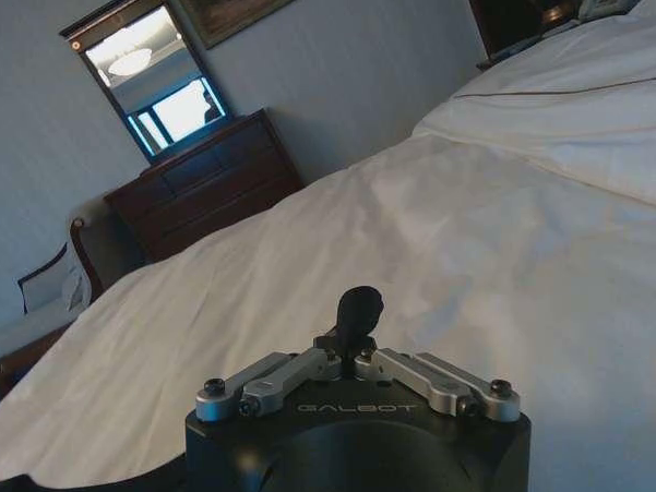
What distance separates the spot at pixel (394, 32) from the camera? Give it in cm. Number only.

294

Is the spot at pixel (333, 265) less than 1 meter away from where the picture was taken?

yes

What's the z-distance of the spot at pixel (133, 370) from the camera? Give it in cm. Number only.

65

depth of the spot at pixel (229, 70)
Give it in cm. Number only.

293

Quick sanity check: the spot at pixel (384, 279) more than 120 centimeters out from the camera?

no

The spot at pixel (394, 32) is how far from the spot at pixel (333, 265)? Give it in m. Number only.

2.77

